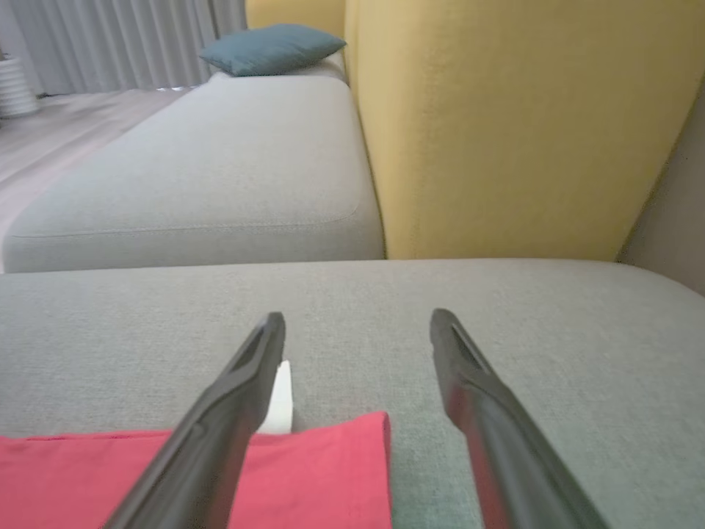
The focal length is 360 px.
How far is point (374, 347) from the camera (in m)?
0.250
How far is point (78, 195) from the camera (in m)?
0.524
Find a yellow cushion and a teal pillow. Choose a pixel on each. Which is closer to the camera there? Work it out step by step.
Yellow cushion: at (526, 94), depth: about 34.0 cm
Teal pillow: at (272, 50), depth: about 134.0 cm
Depths: 34.0 < 134.0
Closer to the camera: yellow cushion
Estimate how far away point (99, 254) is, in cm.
48.6
